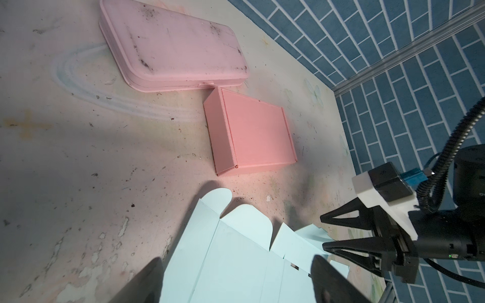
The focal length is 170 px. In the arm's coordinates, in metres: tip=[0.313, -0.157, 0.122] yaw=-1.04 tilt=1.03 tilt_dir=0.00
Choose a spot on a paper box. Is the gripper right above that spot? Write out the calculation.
Paper box: pixel (224, 266)
Going straight down, the gripper lands at: (163, 251)
Offset right in the picture ≈ 0.078 m
Offset up in the picture ≈ -0.021 m
Picture right, in the arm's axes = (cos(yaw), sin(yaw)) = (cos(-1.04), sin(-1.04)) = (0.506, -0.862)
Picture up, in the arm's axes = (-sin(yaw), cos(yaw)) = (0.862, 0.506)
Move = offset right × picture right + offset up × picture up = 0.078 × (0.506, -0.862) + (-0.021) × (0.862, 0.506) = (0.021, -0.078) m
Goal = tip + move = (0.313, -0.157) + (0.021, -0.078) = (0.334, -0.235) m
Distance to move = √(0.021² + (-0.078)²) = 0.081 m
Lined up (within 0.02 m)? 0.081 ≥ 0.02, so no
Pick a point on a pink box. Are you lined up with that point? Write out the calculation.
Pink box: pixel (251, 141)
Going straight down, the gripper lands at: (163, 251)
Offset right in the picture ≈ 0.087 m
Offset up in the picture ≈ 0.129 m
Picture right, in the arm's axes = (cos(yaw), sin(yaw)) = (cos(-1.04), sin(-1.04)) = (0.506, -0.862)
Picture up, in the arm's axes = (-sin(yaw), cos(yaw)) = (0.862, 0.506)
Move = offset right × picture right + offset up × picture up = 0.087 × (0.506, -0.862) + 0.129 × (0.862, 0.506) = (0.155, -0.010) m
Goal = tip + move = (0.313, -0.157) + (0.155, -0.010) = (0.468, -0.167) m
Distance to move = √(0.155² + (-0.010)²) = 0.155 m
Lined up (within 0.02 m)? 0.155 ≥ 0.02, so no
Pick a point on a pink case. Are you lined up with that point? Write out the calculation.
Pink case: pixel (174, 51)
Going straight down, the gripper lands at: (163, 251)
Offset right in the picture ≈ -0.030 m (measured in the arm's xy plane; from this camera angle, the point appears right of the landing spot)
Offset up in the picture ≈ 0.210 m
Picture right, in the arm's axes = (cos(yaw), sin(yaw)) = (cos(-1.04), sin(-1.04)) = (0.506, -0.862)
Picture up, in the arm's axes = (-sin(yaw), cos(yaw)) = (0.862, 0.506)
Move = offset right × picture right + offset up × picture up = -0.030 × (0.506, -0.862) + 0.210 × (0.862, 0.506) = (0.166, 0.132) m
Goal = tip + move = (0.313, -0.157) + (0.166, 0.132) = (0.479, -0.025) m
Distance to move = √(0.166² + 0.132²) = 0.212 m
Lined up (within 0.02 m)? 0.212 ≥ 0.02, so no
